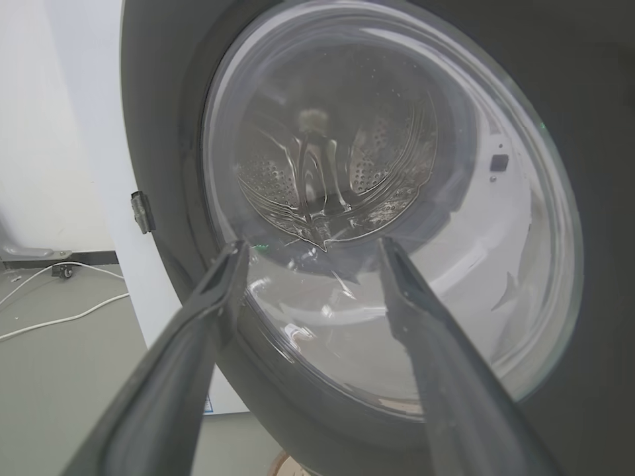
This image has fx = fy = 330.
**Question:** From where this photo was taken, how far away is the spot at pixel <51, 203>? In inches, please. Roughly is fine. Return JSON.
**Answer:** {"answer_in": 38}

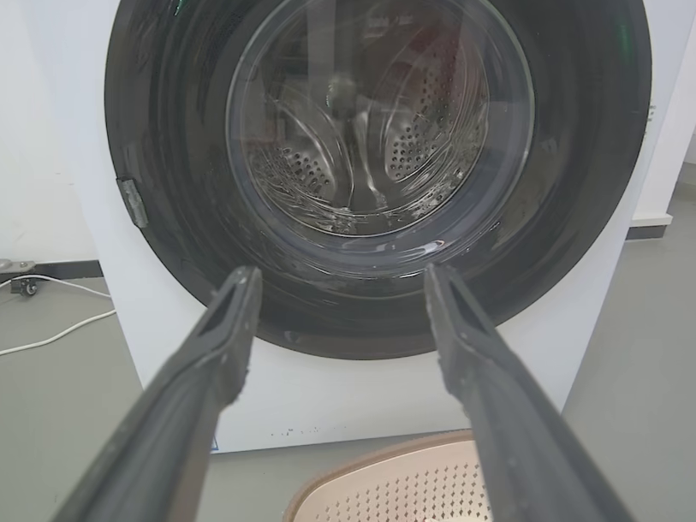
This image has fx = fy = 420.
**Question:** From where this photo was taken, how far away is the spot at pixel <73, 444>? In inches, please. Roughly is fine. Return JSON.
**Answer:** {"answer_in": 27}

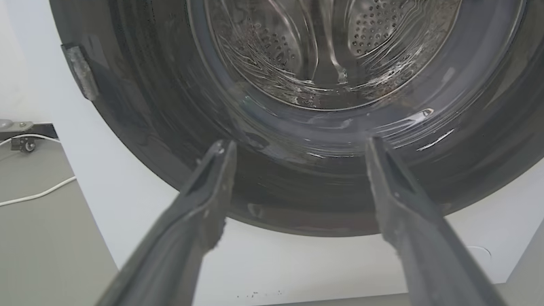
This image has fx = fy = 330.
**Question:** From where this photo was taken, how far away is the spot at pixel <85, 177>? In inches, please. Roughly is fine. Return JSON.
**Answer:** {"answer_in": 16}

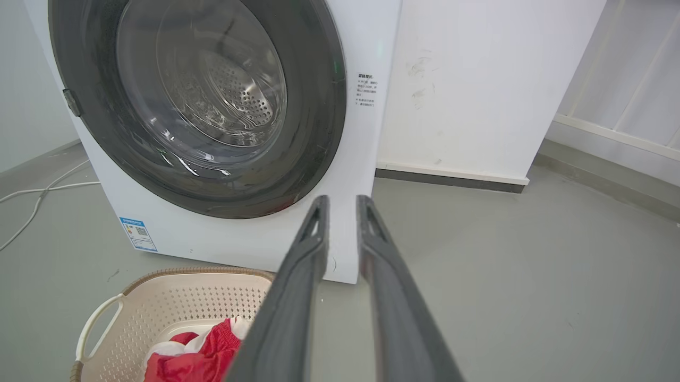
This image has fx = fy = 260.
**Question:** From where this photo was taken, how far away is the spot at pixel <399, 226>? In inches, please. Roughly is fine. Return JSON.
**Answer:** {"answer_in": 35}

